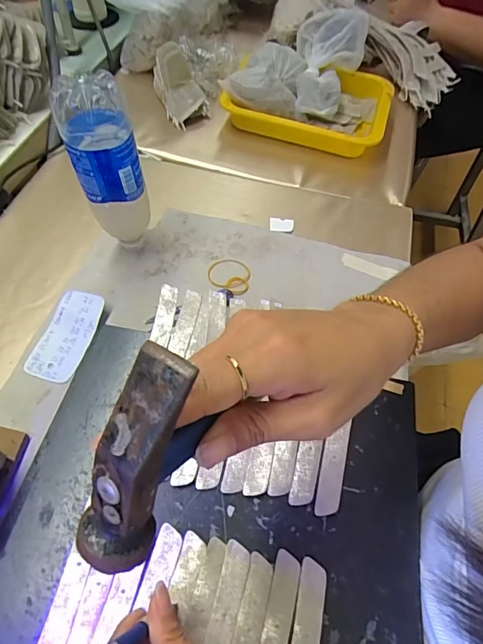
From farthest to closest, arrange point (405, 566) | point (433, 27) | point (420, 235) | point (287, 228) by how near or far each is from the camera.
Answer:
point (420, 235), point (433, 27), point (287, 228), point (405, 566)

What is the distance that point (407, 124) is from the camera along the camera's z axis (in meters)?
0.728

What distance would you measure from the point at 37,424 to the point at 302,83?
1.972ft

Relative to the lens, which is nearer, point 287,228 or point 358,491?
point 358,491

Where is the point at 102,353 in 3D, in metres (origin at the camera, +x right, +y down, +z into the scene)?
(-0.130, 0.030, 0.394)

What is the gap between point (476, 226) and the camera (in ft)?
4.448

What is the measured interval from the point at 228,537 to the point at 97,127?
35.4 centimetres

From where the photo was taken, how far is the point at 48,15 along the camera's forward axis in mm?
602

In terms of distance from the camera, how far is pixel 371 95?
73.2 cm

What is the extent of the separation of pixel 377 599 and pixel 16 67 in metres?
0.713

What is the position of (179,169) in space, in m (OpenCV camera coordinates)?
(-0.092, -0.224, 0.623)

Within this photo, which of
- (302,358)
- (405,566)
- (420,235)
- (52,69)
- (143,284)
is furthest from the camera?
(420,235)

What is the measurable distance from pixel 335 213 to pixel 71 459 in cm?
44.8

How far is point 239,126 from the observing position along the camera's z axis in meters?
0.663

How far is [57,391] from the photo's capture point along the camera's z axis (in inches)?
16.73

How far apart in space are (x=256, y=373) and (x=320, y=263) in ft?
1.235

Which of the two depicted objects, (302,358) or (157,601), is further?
(157,601)

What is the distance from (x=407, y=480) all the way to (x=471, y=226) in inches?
50.51

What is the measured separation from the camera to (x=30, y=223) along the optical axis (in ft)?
1.772

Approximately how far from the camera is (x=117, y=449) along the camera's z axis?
13.9 cm

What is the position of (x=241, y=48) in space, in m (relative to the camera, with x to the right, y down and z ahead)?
(0.001, -0.539, 0.833)

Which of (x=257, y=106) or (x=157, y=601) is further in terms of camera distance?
(x=257, y=106)

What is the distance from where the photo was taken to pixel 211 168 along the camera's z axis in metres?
0.631
